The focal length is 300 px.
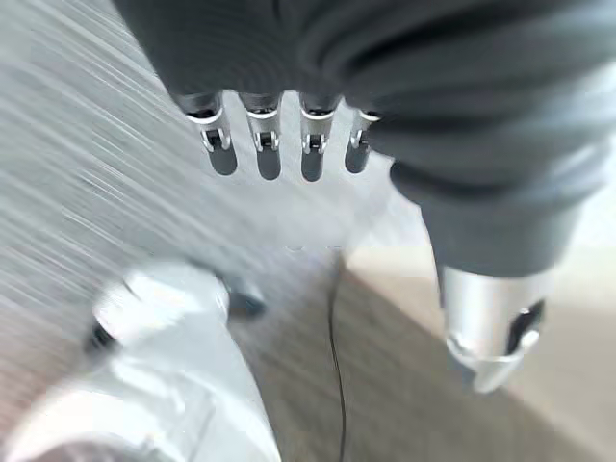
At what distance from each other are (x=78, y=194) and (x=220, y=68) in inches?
24.00

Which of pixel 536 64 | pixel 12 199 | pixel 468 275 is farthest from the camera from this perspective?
pixel 12 199

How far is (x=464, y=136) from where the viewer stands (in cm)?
4.7

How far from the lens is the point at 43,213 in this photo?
520 mm

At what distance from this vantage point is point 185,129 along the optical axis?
1.847 feet

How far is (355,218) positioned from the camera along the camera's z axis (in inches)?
25.32

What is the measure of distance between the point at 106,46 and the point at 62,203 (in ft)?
0.939

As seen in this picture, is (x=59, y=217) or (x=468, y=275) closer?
(x=468, y=275)

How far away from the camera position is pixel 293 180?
2.018 ft

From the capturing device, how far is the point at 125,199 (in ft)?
1.797

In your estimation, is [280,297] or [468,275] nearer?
[468,275]

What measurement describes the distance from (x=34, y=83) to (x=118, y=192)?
223 millimetres

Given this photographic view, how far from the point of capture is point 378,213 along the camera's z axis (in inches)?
24.95

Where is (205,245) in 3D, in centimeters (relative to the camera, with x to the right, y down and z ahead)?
(-21.2, -0.2, 58.7)

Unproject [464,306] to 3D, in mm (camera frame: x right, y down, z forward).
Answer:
(35, 14, 71)

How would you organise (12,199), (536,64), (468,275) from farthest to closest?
1. (12,199)
2. (468,275)
3. (536,64)

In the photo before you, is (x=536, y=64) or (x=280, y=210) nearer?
(x=536, y=64)

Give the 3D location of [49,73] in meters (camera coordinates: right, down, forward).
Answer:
(-0.453, -0.296, 0.512)

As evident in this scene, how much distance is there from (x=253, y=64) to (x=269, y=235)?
0.559m

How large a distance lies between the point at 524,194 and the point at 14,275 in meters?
0.725

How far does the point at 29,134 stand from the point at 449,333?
2.319 ft

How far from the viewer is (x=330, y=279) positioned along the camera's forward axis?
0.652 metres

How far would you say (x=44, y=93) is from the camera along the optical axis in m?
0.512
